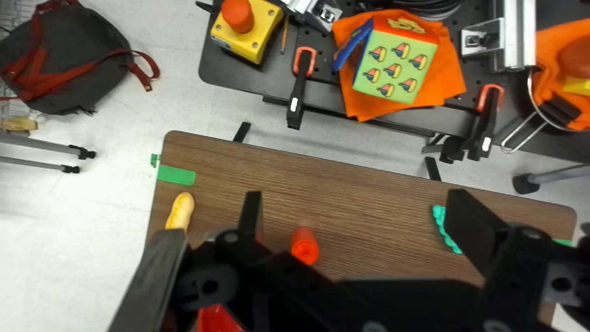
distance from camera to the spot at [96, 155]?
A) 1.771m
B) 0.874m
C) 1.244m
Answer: C
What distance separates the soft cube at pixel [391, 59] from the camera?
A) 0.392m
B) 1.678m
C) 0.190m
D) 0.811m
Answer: A
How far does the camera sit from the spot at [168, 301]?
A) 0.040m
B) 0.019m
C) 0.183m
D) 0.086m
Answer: D
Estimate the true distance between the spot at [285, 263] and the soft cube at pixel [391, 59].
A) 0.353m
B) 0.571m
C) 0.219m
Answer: A
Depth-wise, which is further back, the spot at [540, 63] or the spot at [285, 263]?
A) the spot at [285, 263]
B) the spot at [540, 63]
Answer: B
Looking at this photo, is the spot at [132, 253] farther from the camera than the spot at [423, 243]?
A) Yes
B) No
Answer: A
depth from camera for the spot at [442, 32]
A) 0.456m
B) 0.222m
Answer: A
